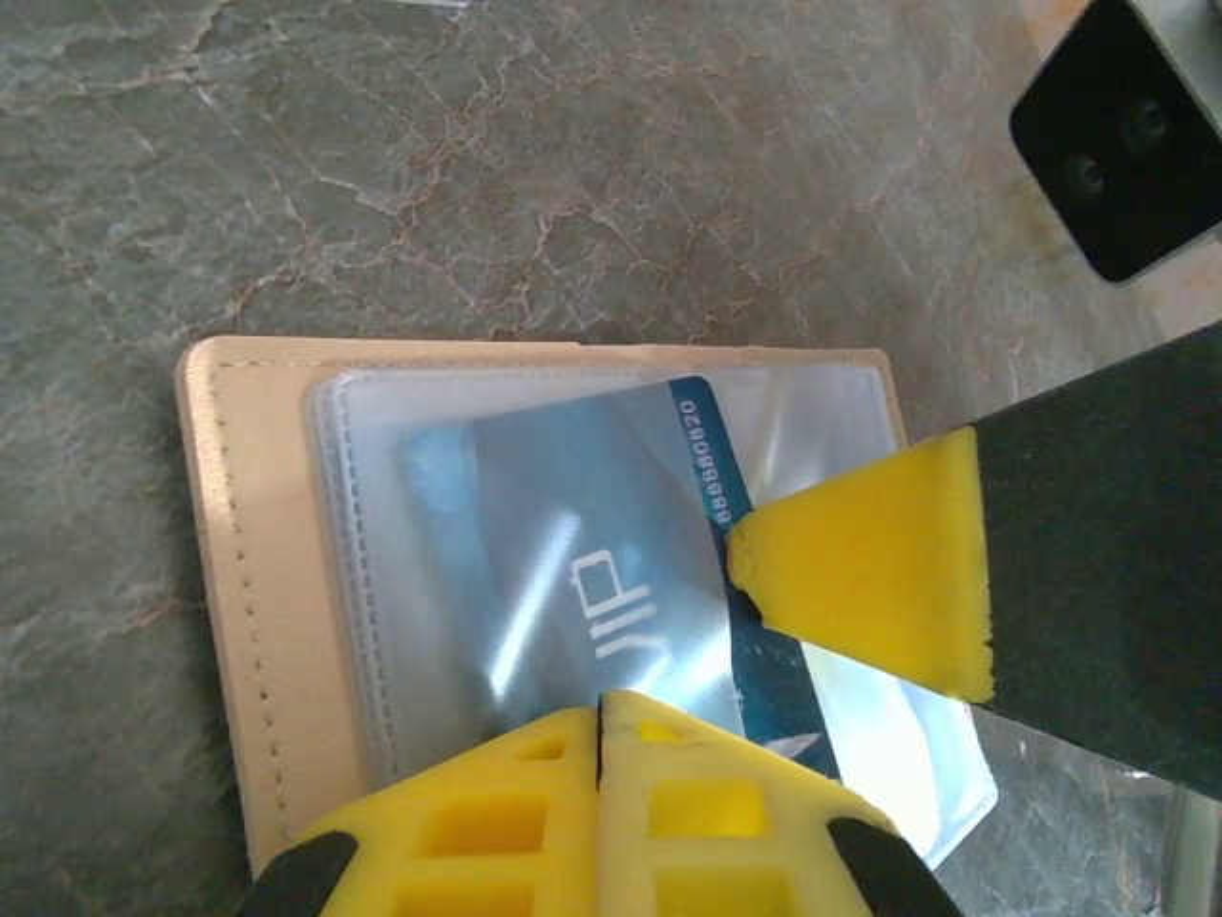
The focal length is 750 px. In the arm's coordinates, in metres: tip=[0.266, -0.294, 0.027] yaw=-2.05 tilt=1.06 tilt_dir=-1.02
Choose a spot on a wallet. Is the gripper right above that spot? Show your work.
Wallet: pixel (239, 574)
Going straight down, the gripper lands at: (529, 742)
Offset right in the image ≈ -0.043 m
Offset up in the image ≈ 0.016 m
Image right, in the arm's axes = (cos(yaw), sin(yaw)) = (cos(-2.05), sin(-2.05)) = (-0.461, -0.887)
Image up, in the arm's axes = (-sin(yaw), cos(yaw)) = (0.887, -0.461)
Move = offset right × image right + offset up × image up = -0.043 × (-0.461, -0.887) + 0.016 × (0.887, -0.461) = (0.034, 0.031) m
New position = tip + move = (0.266, -0.294) + (0.034, 0.031) = (0.300, -0.263) m
Length of the move = √(0.034² + 0.031²) = 0.046 m
Lined up (within 0.02 m)? 0.046 ≥ 0.02, so no
